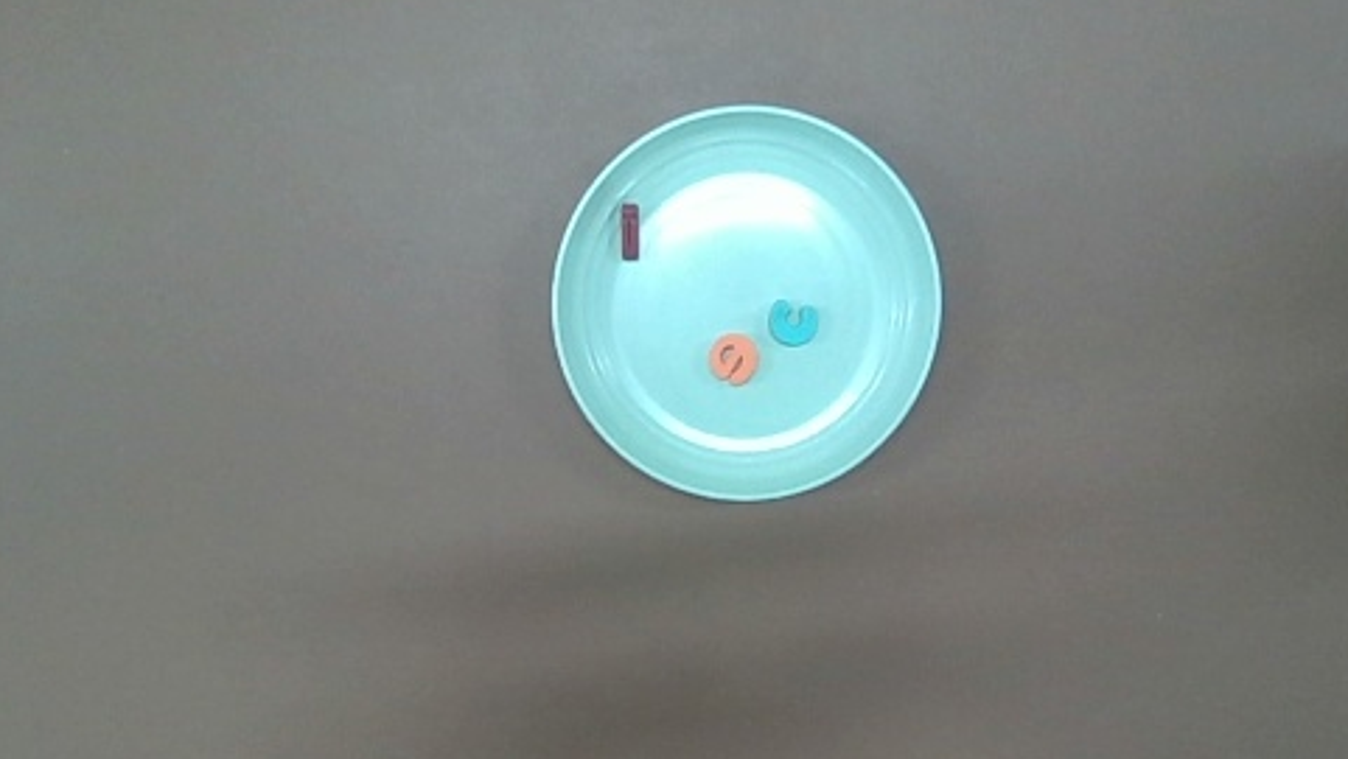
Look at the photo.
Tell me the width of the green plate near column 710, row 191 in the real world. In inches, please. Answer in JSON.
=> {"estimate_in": 7.8}
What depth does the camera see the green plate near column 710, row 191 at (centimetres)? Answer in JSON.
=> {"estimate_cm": 55.6}
